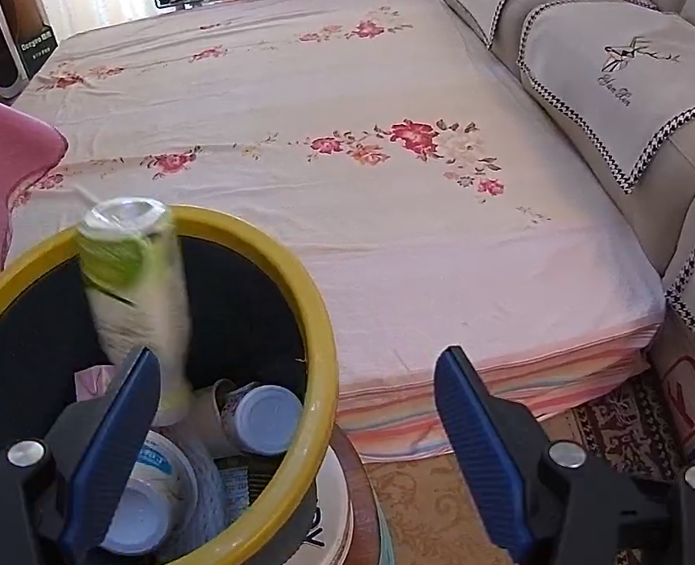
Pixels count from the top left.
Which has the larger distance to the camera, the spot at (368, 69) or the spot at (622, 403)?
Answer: The spot at (368, 69) is the farther one.
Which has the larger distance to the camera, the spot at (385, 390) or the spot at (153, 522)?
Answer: The spot at (385, 390) is the farther one.
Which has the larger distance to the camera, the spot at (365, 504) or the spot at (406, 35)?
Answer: The spot at (406, 35) is the farther one.
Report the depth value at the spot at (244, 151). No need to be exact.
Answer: Maybe 111 cm.
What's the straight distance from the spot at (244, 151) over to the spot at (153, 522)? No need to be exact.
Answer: Roughly 98 cm.
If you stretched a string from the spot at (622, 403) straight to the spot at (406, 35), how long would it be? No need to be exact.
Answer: ~130 cm
